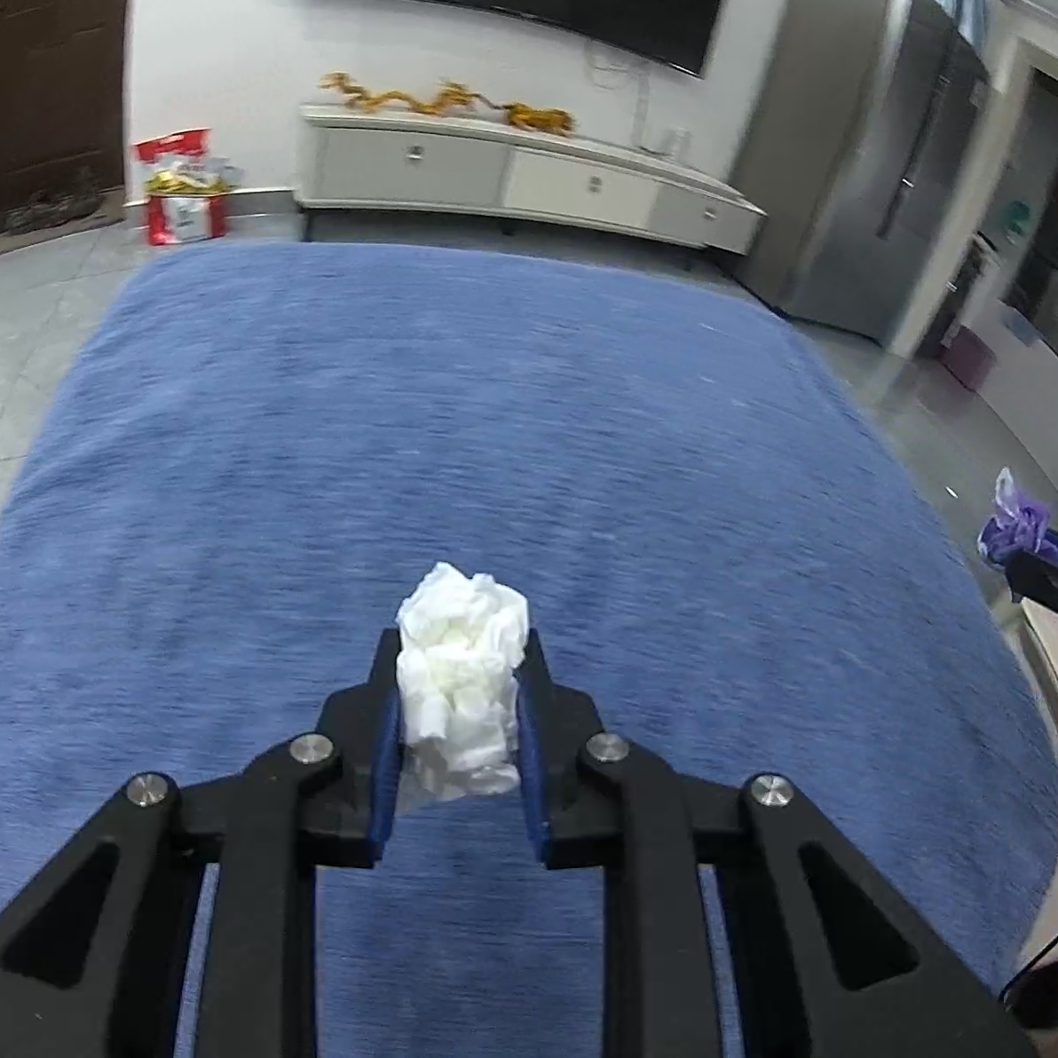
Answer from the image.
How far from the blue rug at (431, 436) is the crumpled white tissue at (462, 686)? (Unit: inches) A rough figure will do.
My estimate is 7 in.
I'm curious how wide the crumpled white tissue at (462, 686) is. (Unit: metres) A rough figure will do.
Just about 0.02 m.
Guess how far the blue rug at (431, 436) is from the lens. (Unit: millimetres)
It's 263 mm away.
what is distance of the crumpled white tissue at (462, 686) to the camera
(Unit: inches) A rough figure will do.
4 in from the camera.
